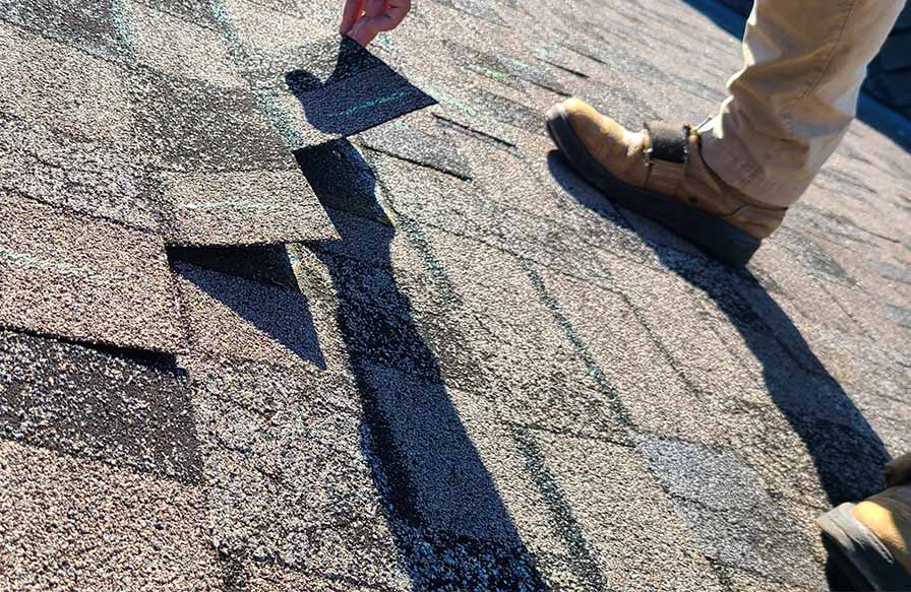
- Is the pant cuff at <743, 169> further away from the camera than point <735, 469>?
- yes
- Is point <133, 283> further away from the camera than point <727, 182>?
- no
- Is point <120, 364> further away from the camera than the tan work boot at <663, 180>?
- no
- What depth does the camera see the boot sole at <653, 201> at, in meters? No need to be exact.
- 1.7m
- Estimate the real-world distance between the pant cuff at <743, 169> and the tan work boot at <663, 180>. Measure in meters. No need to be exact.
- 0.1m
